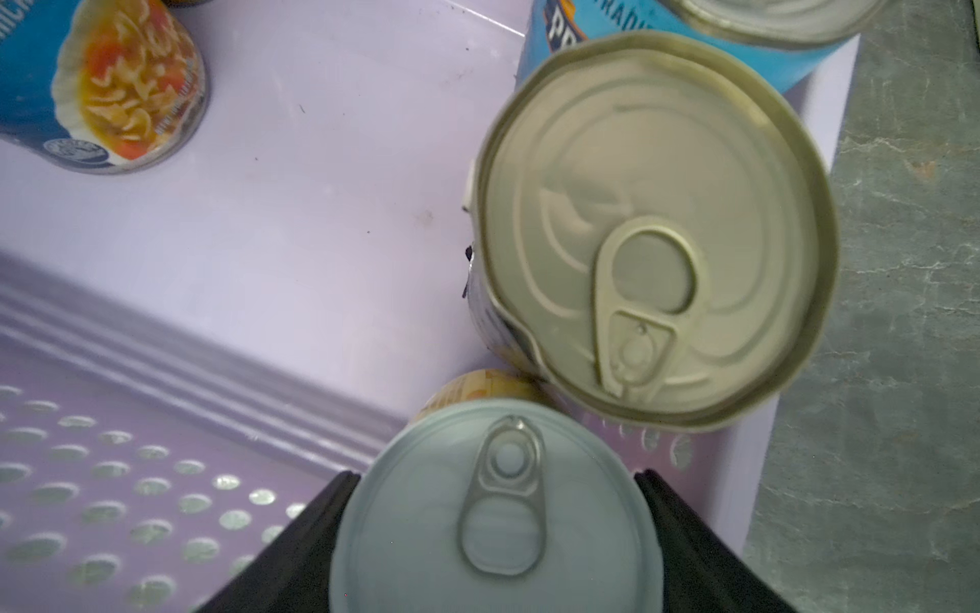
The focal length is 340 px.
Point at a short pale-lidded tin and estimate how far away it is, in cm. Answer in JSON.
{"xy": [655, 266], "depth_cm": 6.5}
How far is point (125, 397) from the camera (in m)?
0.143
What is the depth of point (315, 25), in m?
0.171
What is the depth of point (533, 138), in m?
0.067
